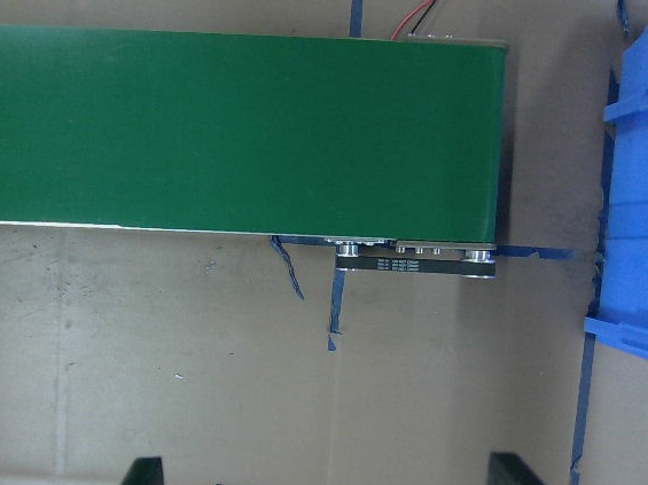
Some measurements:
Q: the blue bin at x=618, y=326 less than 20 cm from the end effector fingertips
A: No.
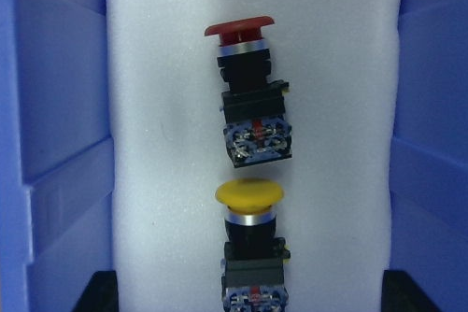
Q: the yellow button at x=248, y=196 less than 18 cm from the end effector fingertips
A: Yes.
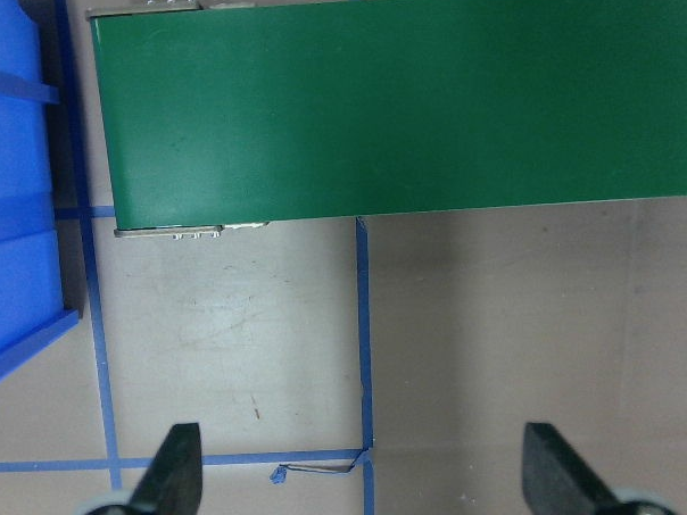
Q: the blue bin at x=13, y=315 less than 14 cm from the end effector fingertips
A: No.
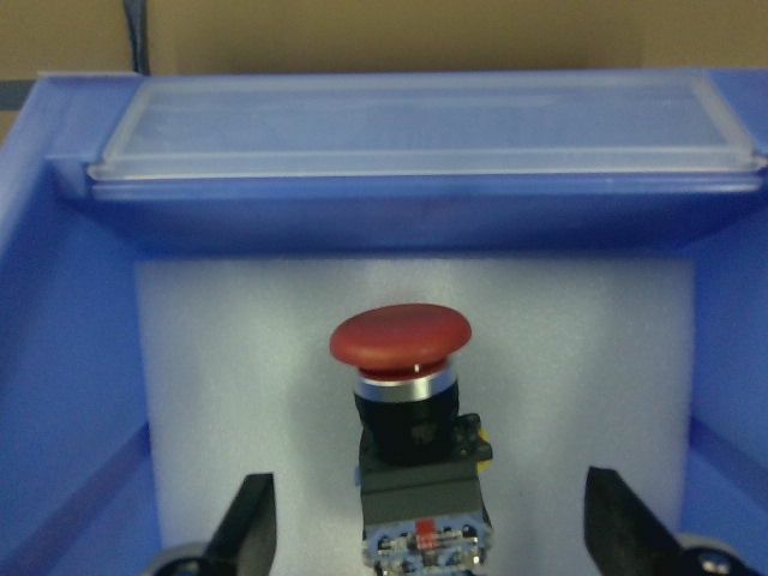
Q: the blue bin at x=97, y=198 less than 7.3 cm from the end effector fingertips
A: No.
